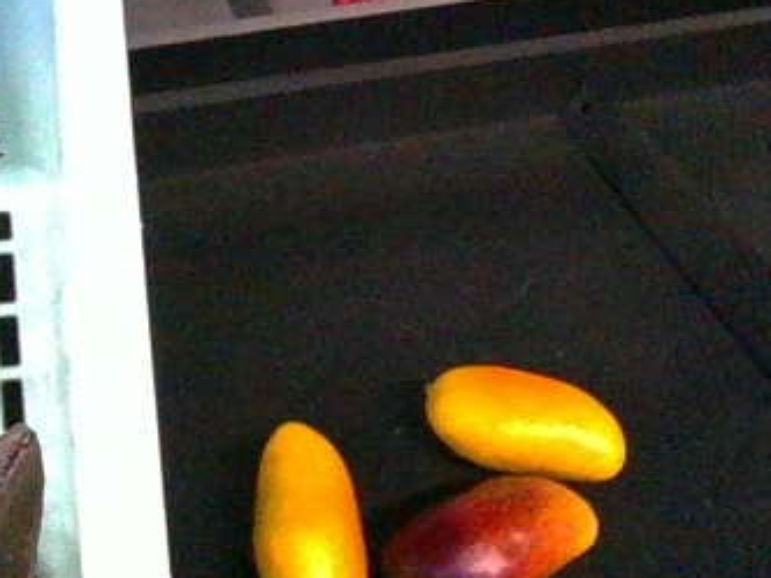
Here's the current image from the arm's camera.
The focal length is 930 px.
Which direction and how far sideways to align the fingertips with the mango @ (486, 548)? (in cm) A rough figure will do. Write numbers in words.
seven centimetres right
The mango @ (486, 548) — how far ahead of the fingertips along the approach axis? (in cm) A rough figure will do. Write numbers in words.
twenty-seven centimetres
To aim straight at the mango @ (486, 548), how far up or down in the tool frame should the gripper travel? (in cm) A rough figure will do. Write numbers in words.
thirty-one centimetres down
